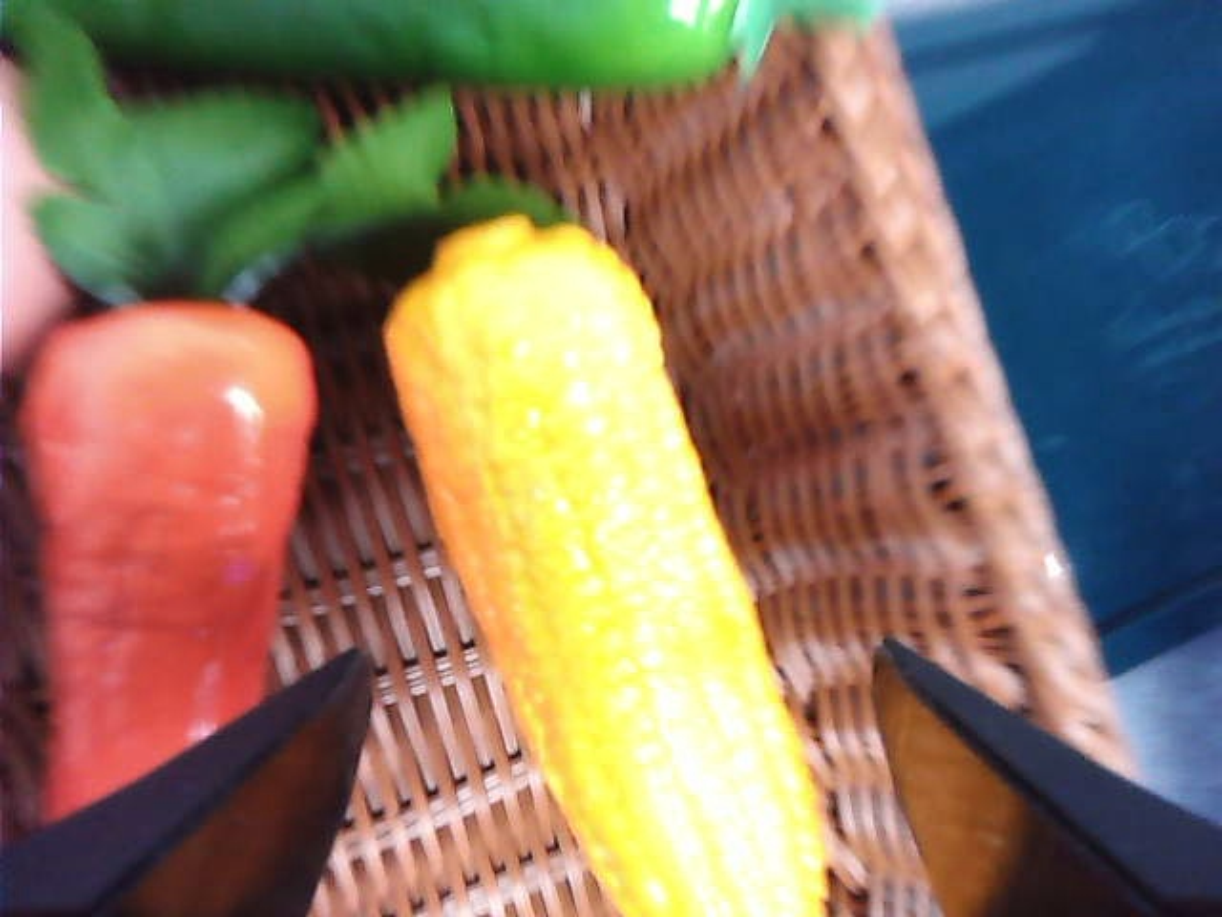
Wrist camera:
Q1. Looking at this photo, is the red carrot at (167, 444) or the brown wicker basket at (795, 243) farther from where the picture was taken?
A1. brown wicker basket

